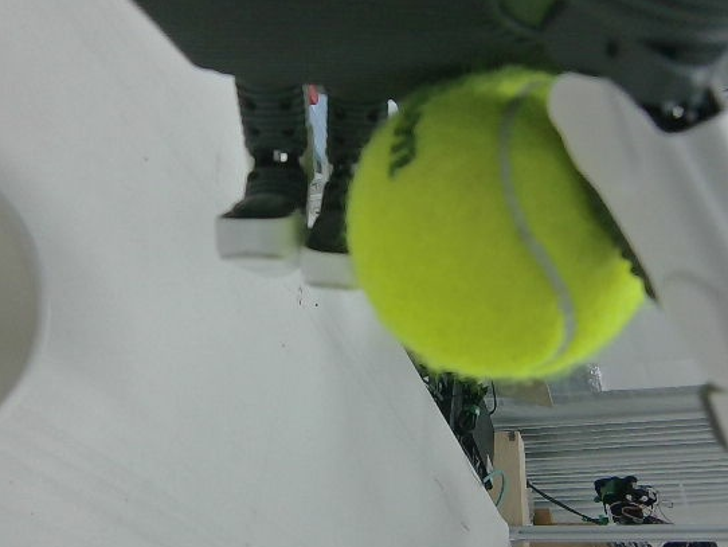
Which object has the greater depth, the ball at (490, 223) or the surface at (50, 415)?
The surface at (50, 415)
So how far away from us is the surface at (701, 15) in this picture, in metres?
0.066 metres
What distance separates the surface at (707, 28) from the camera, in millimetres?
67 millimetres
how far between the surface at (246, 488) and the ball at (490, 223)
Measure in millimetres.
456 millimetres
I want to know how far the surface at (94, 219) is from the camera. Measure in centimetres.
37.9 centimetres
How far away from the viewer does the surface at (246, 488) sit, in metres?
0.500 metres
